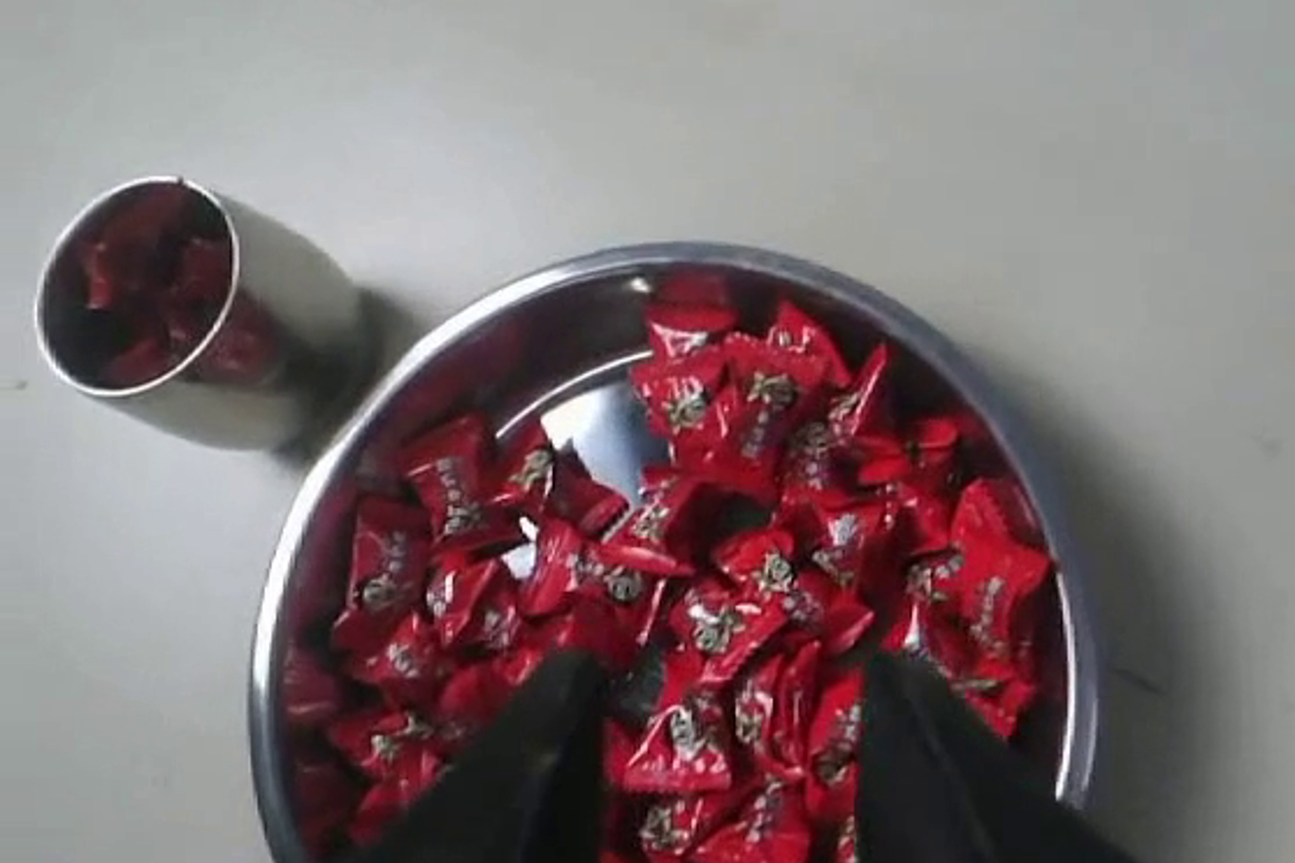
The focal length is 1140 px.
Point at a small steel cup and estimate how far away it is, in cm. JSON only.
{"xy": [286, 349], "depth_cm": 33.9}
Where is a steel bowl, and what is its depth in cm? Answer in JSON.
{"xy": [544, 349], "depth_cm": 35.3}
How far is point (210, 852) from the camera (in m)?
0.363
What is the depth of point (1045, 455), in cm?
32.5
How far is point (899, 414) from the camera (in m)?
0.318
